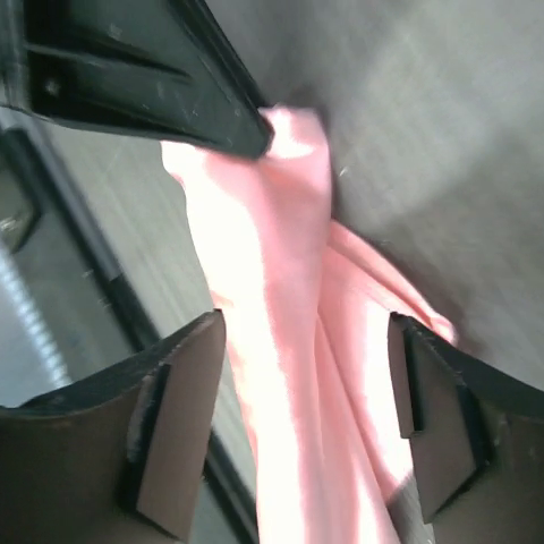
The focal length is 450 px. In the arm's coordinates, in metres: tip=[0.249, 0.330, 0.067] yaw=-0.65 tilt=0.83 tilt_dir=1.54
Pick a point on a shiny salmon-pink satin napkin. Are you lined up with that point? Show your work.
Shiny salmon-pink satin napkin: pixel (306, 295)
Going straight down, the gripper lands at: (369, 292)
Offset right in the image ≈ -0.017 m
Offset up in the image ≈ 0.002 m
Image right, in the arm's axes = (cos(yaw), sin(yaw)) = (cos(-0.65), sin(-0.65)) = (0.796, -0.605)
Image up, in the arm's axes = (-sin(yaw), cos(yaw)) = (0.605, 0.796)
Move = offset right × image right + offset up × image up = -0.017 × (0.796, -0.605) + 0.002 × (0.605, 0.796) = (-0.012, 0.012) m
Goal = tip + move = (0.249, 0.330) + (-0.012, 0.012) = (0.237, 0.342) m
Length of the move = √((-0.012)² + 0.012²) = 0.017 m
Lined up (within 0.02 m)? 0.017 < 0.02, so yes
